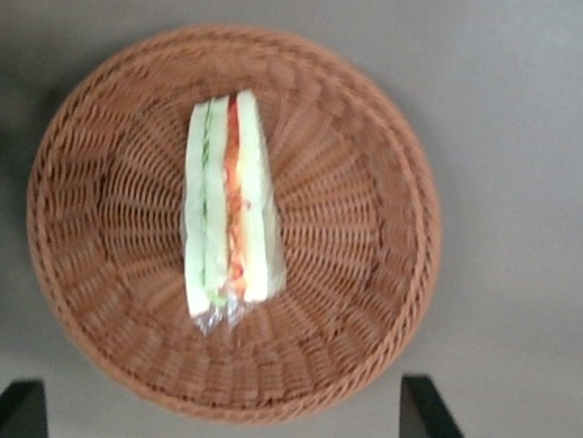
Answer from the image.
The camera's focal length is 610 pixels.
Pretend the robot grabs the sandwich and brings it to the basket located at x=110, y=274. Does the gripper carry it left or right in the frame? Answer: Left.
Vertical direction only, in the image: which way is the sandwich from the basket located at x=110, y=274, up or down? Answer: Up.
